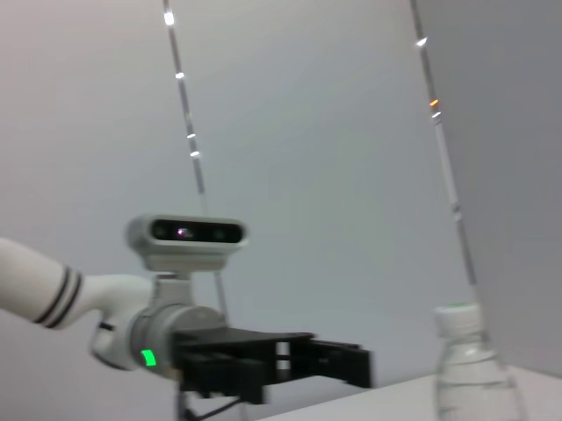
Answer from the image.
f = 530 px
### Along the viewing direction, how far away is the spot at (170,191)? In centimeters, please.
About 80.2 cm.

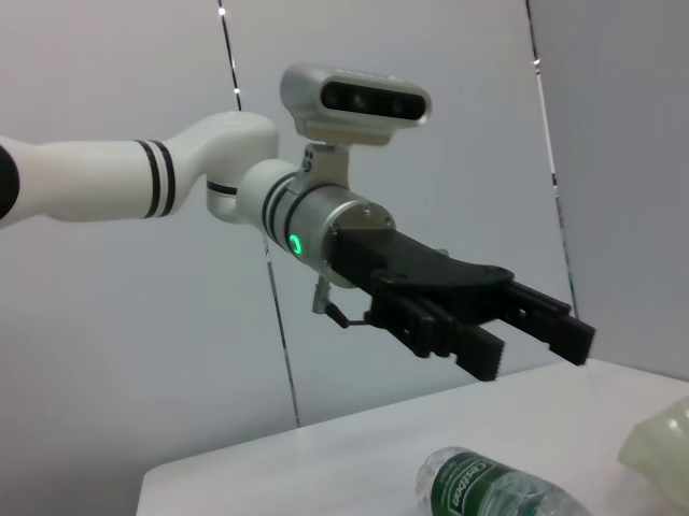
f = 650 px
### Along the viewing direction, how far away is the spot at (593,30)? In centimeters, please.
About 78.3 cm.

